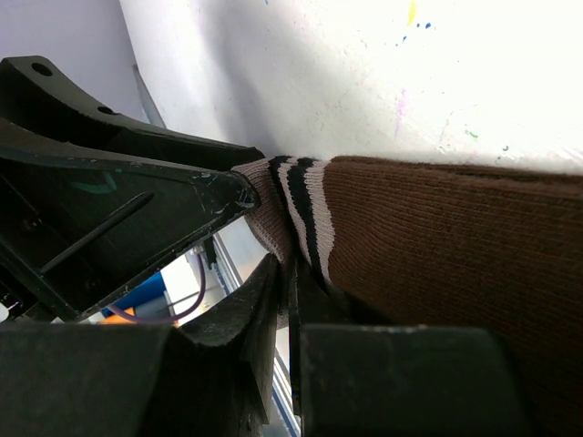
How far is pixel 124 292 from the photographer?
135 millimetres

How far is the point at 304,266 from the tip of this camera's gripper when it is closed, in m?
0.025

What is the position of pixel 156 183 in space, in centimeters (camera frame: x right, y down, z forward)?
(-5.0, -1.2, 12.5)

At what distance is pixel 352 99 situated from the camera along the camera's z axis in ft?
0.292

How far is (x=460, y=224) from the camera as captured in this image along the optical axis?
0.062 m

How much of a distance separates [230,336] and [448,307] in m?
0.043

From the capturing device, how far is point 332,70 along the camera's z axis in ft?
0.305

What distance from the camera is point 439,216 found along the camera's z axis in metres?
0.066

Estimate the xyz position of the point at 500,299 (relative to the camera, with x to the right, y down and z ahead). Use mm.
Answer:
(34, 14, 60)

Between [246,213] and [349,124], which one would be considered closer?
[349,124]

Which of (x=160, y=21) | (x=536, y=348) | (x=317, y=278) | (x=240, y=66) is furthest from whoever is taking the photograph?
(x=160, y=21)

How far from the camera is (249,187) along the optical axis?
0.405ft

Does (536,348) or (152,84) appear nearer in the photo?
(536,348)

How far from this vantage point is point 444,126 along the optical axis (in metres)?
0.066

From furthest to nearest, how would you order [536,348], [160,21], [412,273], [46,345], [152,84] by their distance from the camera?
1. [152,84]
2. [160,21]
3. [412,273]
4. [536,348]
5. [46,345]

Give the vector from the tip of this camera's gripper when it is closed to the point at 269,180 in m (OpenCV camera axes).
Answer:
(-0.006, -0.032, -0.014)

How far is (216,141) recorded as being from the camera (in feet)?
0.497

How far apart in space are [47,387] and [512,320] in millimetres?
64

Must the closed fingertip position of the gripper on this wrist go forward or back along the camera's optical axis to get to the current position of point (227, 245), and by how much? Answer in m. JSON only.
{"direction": "forward", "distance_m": 0.187}

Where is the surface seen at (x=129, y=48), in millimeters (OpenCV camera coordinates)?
(-279, -277, 584)

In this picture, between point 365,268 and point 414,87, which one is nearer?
point 414,87

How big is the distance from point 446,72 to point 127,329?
0.062 metres

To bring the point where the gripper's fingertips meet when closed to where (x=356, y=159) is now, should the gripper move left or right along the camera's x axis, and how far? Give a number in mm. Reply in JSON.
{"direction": "right", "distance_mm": 20}

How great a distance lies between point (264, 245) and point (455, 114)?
0.299 ft

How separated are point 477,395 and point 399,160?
5.8 centimetres

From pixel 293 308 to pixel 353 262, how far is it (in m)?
0.020

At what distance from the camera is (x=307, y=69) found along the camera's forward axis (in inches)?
4.10
